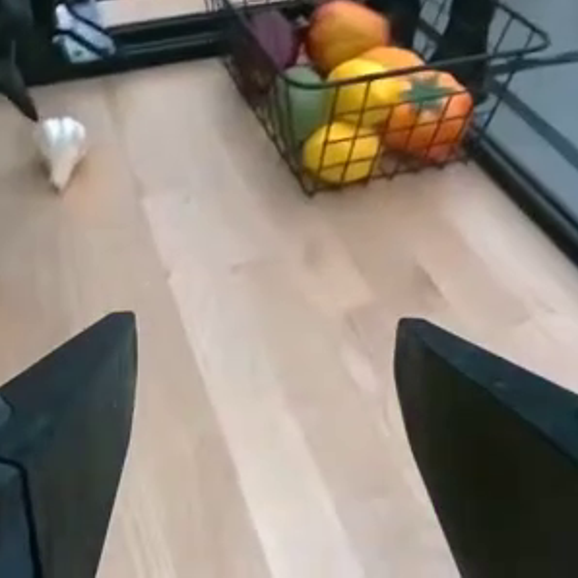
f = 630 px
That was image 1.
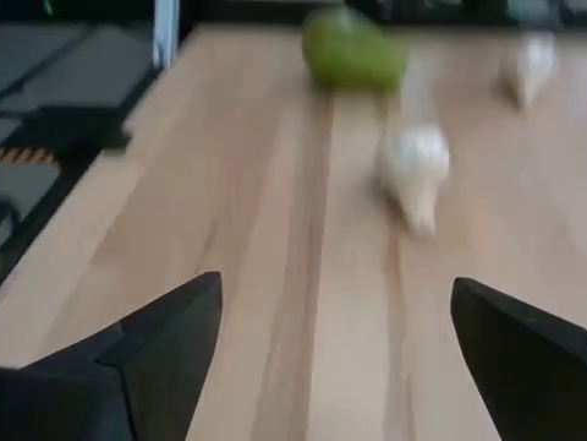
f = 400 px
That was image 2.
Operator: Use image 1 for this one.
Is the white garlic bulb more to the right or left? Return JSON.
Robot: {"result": "left"}
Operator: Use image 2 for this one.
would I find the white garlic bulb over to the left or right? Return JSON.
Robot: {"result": "right"}
